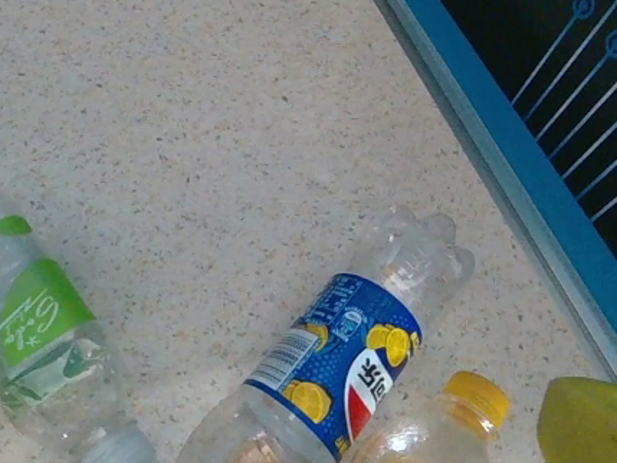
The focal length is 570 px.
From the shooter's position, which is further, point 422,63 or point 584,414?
point 422,63

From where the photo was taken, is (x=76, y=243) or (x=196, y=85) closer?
(x=76, y=243)

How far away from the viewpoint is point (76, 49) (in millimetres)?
403

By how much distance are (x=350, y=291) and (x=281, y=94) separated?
188 millimetres

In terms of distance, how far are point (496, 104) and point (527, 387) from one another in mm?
232

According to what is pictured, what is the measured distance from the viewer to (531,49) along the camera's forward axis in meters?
0.425

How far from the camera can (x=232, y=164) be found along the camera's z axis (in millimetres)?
376

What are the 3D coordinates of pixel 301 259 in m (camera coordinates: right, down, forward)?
(-0.005, 0.017, 0.351)

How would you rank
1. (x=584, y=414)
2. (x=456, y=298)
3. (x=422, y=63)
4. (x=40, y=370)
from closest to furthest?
(x=584, y=414), (x=40, y=370), (x=456, y=298), (x=422, y=63)

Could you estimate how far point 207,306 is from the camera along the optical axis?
326mm

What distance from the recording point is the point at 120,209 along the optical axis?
1.134ft

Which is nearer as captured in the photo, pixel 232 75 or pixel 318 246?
pixel 318 246

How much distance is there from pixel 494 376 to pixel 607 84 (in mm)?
201

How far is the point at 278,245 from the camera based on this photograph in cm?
35.3

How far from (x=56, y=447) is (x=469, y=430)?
0.661ft

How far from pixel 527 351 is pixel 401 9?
305 mm

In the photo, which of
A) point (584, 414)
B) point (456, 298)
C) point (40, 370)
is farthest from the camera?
point (456, 298)

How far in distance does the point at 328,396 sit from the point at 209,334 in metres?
0.091

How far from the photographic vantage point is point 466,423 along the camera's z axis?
282 millimetres

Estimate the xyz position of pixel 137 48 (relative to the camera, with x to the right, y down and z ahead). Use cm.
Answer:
(-13.1, -14.1, 41.4)

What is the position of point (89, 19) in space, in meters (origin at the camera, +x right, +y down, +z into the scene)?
(-0.173, -0.168, 0.420)

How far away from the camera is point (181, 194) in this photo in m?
0.359

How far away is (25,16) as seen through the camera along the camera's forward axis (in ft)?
1.349
